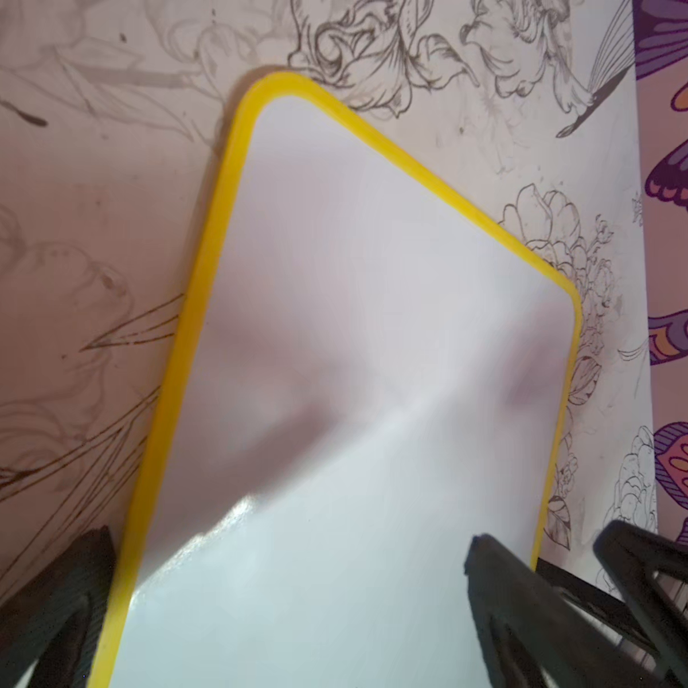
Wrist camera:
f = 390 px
Which way, and how far, should the hand shift sideways to be centered on the whiteboard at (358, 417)?
Answer:
Right 23 millimetres
Along the approach direction, how far is the whiteboard past the fingertips?
Answer:
46 millimetres
